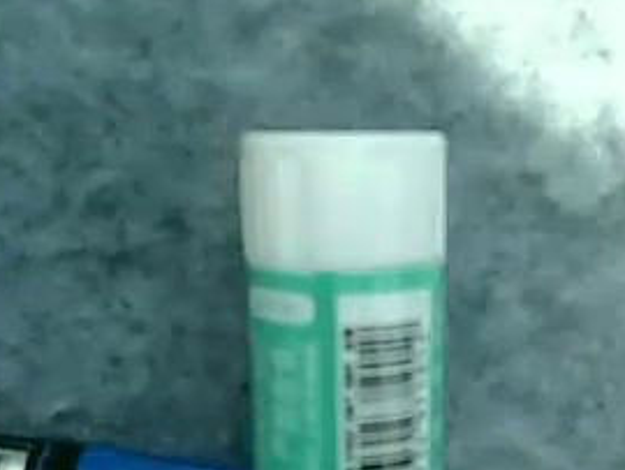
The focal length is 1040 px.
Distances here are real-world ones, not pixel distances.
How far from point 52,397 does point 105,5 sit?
0.05 metres

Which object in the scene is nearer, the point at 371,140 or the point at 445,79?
the point at 371,140

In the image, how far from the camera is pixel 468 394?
13.6cm

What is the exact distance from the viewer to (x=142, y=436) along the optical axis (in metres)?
0.14

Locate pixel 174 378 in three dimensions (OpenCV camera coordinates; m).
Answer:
(-0.018, 0.019, 0.140)

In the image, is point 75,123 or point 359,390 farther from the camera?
point 75,123

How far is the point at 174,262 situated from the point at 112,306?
11 millimetres

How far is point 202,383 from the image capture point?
5.50 inches

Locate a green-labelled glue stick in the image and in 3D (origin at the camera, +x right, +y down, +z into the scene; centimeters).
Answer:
(346, 417), at (0.3, 1.8, 10.3)

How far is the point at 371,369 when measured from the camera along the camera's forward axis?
0.335 ft

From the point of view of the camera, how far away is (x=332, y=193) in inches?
3.89

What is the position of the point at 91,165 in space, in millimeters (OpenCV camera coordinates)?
(-27, -8, 131)

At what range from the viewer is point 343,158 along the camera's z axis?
9.8 cm

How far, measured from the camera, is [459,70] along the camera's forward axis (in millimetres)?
122

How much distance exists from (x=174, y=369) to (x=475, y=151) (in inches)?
1.93

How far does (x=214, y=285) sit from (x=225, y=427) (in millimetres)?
21

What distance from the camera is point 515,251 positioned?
0.13 metres
